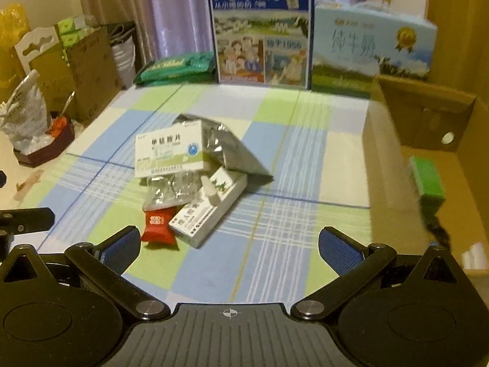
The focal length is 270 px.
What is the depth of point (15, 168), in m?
0.916
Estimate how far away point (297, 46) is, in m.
0.535
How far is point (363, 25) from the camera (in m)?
0.452
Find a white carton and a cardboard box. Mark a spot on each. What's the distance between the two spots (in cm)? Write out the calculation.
White carton: pixel (193, 224), depth ≈ 32.3 cm
Cardboard box: pixel (89, 74), depth ≈ 113.7 cm
Difference in the image plane ≈ 80.1 cm
Depth difference = 113.7 - 32.3 = 81.4 cm
Total distance = √(difference in the image plane² + depth difference²) = √(80.1² + 81.4²) = 114.2 cm
